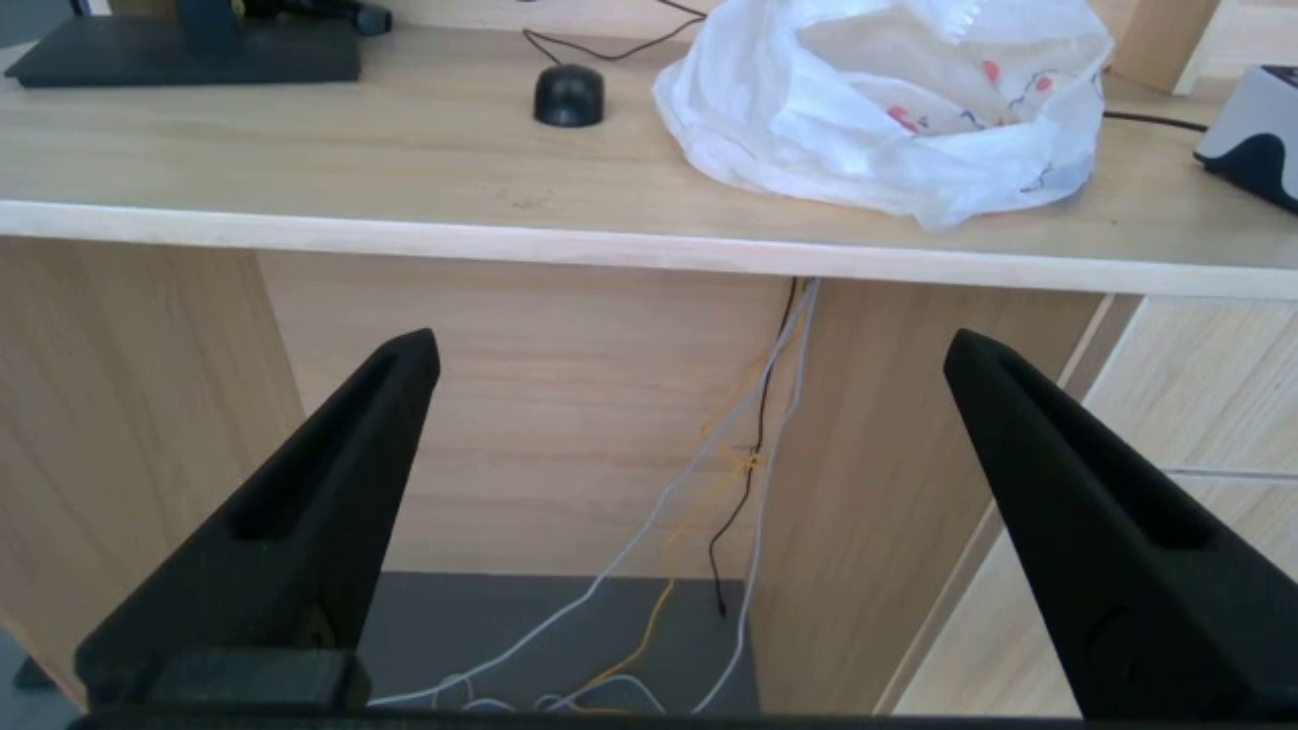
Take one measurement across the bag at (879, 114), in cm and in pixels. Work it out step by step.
Real size ≈ 27.6 cm
Edge pixels: (662, 114), (1102, 114)
Apparent size = 1102 - 662 = 440 px
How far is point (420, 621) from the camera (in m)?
1.13
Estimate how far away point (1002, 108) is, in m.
0.48
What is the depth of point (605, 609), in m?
1.15
